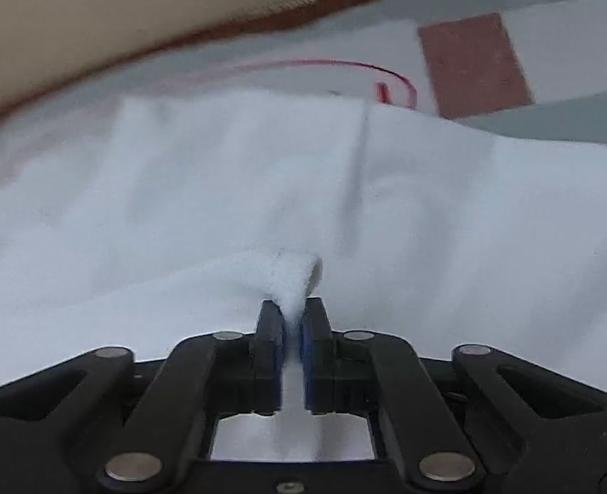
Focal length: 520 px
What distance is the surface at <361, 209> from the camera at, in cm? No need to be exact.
21 centimeters
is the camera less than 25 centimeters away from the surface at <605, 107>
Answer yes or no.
yes
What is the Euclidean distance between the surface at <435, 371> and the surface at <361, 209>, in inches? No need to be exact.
5 inches
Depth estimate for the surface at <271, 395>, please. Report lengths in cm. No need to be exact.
10 centimeters
